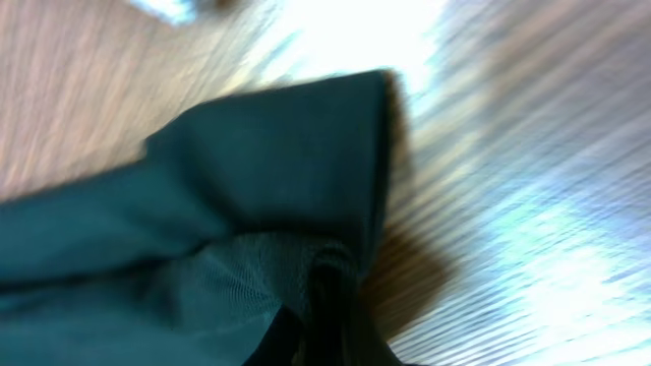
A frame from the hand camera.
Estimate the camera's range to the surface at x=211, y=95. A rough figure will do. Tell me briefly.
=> The depth of the surface at x=211, y=95 is 5 inches.
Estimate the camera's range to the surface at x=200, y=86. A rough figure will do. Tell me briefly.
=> The depth of the surface at x=200, y=86 is 5 inches.
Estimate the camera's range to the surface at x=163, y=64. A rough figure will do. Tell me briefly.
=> The depth of the surface at x=163, y=64 is 5 inches.
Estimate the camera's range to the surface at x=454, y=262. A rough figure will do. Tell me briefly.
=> The depth of the surface at x=454, y=262 is 5 inches.
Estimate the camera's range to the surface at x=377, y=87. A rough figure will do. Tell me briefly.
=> The depth of the surface at x=377, y=87 is 4 inches.
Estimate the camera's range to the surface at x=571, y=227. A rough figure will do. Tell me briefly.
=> The depth of the surface at x=571, y=227 is 4 inches.
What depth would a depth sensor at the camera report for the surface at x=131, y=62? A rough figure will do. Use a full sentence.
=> The distance from the camera to the surface at x=131, y=62 comes out to 6 inches.
